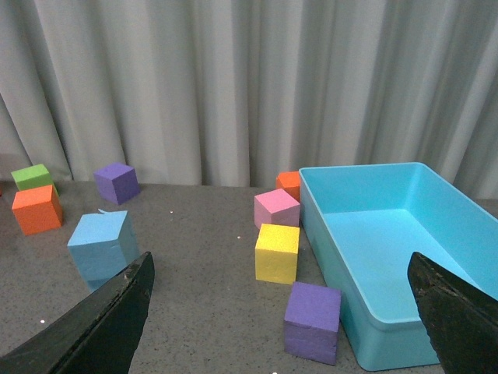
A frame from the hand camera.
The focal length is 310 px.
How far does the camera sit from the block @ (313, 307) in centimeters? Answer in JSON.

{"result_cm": 34.3}

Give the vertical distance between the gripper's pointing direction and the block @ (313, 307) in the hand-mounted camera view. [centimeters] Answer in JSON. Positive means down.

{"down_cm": 21.4}

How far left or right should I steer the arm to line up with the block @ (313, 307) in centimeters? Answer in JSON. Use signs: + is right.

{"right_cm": 6.3}

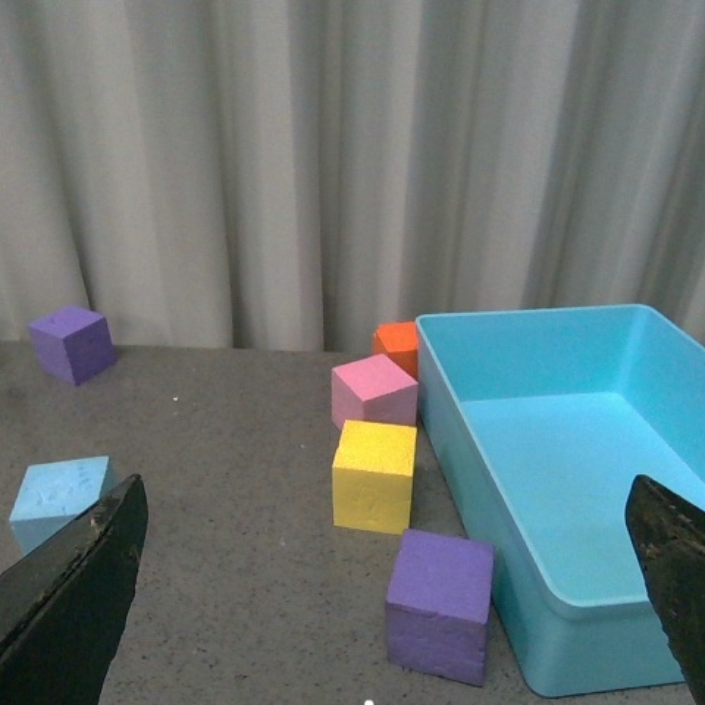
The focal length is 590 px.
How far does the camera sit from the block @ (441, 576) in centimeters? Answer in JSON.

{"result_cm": 34.5}

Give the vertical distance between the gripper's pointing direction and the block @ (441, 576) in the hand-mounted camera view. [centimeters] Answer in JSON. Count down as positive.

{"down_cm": 21.4}

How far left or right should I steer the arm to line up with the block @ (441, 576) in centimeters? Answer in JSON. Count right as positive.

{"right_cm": 5.9}

